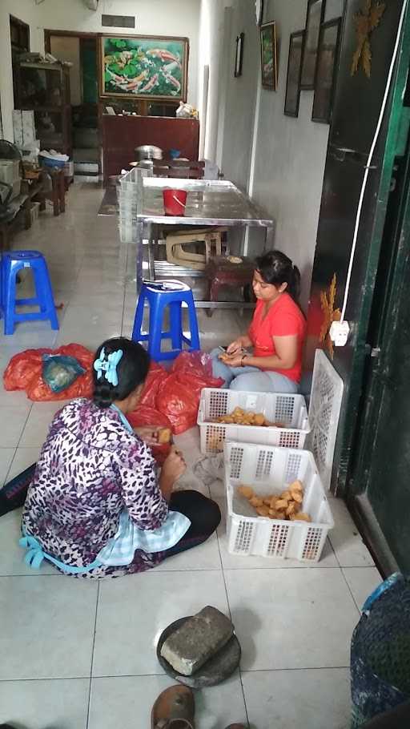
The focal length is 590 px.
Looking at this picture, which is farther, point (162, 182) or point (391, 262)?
point (162, 182)

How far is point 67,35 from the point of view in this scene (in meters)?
9.74

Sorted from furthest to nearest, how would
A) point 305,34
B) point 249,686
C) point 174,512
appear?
point 305,34
point 174,512
point 249,686

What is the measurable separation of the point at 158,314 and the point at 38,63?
670cm

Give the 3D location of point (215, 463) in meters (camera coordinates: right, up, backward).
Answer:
(0.04, -0.41, -2.46)

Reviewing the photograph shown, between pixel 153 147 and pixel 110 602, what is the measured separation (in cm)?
760

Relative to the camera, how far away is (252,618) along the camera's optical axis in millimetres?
1737

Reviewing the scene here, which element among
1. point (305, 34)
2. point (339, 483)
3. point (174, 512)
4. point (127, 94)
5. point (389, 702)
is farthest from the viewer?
point (127, 94)

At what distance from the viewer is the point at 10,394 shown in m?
2.92

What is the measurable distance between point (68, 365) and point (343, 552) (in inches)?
62.0

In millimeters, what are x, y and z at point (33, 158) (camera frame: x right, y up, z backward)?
(-2145, 2574, -7426)

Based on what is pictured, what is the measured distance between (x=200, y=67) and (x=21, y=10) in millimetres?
2748

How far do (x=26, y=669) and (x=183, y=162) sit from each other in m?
5.89

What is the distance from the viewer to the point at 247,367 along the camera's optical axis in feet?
9.26

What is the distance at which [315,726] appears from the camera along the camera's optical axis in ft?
4.74

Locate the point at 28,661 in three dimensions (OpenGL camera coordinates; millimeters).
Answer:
(-462, -776, -1555)

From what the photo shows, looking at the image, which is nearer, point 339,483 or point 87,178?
point 339,483

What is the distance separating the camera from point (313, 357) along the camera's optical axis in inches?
98.8

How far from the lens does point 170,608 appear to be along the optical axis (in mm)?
1738

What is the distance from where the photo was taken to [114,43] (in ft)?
31.8

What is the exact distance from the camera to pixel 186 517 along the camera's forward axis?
1.94 meters

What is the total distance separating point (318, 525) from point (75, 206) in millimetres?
6843

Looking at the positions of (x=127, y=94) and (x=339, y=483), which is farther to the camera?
(x=127, y=94)
